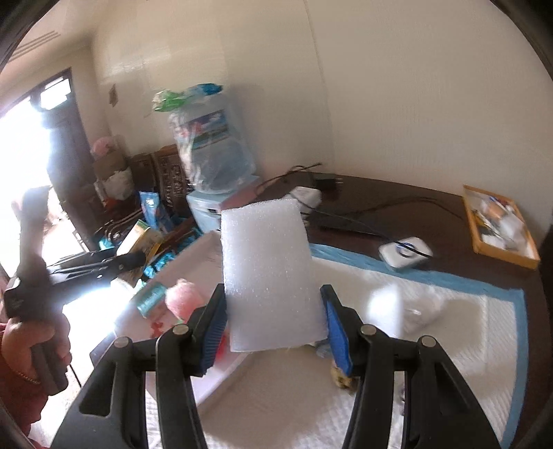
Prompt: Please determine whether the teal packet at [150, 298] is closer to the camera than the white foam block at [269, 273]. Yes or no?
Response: No

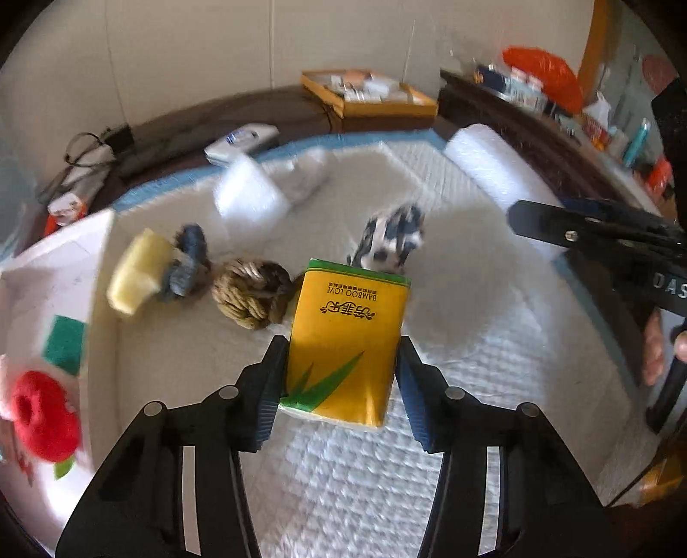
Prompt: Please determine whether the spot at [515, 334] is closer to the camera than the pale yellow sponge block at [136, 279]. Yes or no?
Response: No

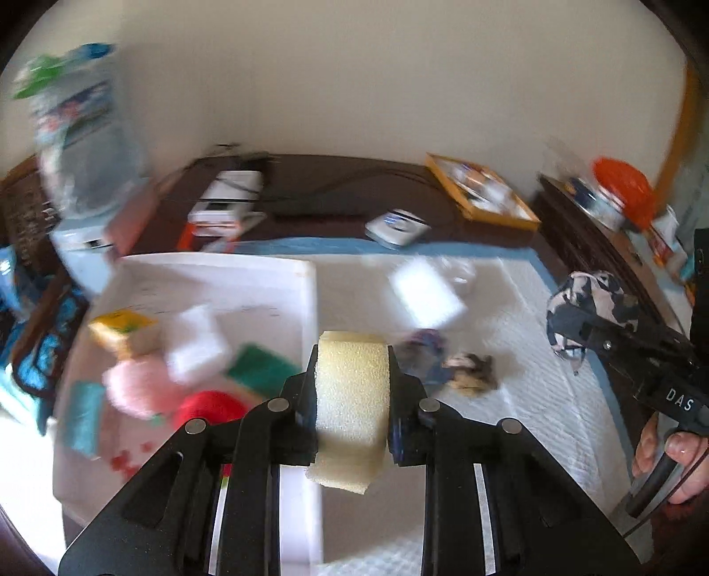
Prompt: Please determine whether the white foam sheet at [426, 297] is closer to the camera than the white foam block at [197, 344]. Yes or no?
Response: No

